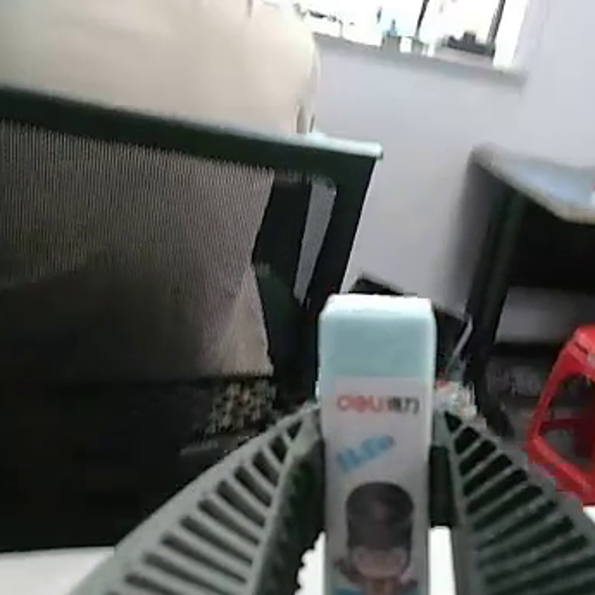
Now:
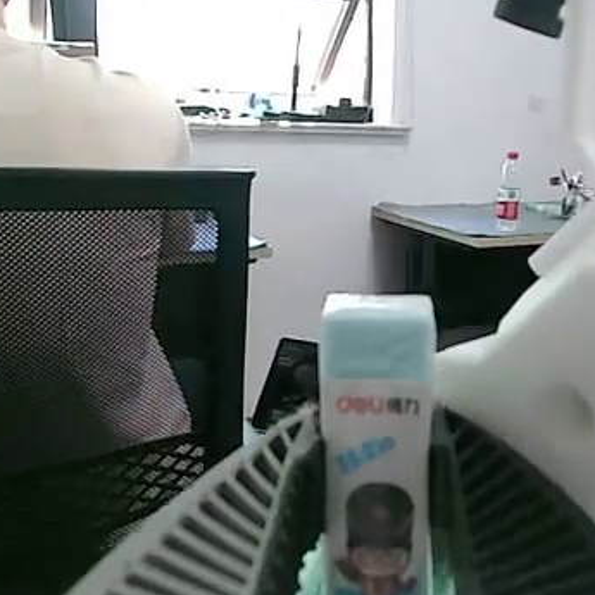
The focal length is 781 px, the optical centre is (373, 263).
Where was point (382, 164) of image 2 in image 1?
[492, 107]
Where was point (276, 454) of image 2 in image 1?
on the gripper
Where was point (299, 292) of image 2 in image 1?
[383, 216]
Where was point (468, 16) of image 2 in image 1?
out of view
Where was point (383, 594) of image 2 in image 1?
moved
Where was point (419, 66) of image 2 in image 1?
[554, 14]
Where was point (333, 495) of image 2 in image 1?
moved
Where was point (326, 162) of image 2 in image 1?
[437, 95]
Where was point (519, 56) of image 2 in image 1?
out of view
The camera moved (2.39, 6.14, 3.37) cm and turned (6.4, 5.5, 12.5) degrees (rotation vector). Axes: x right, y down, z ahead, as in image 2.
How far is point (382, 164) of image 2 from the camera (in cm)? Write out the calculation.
Same point in image 1: (492, 107)
Lens distortion: small
Without the rotation = (492, 107) rotated by (-6.4, -5.5, -12.5) degrees = (389, 183)
Shift in y = 183 − 164 = 19 px
Pixels from centre = 183 − 263 = -80 px
Depth = (focal length × move down − pixels from centre × move ahead) ÷ shift = (781 × 6.14 − (-80) × 3.37) ÷ 19 = (4795.34 − (-269.6)) ÷ 19 = 5064.94 ÷ 19 = 266.6 cm
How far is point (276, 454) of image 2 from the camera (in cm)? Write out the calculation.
Same point in image 1: it moves with the camera, so can't triangulate
Depth ≈ 12.3 cm
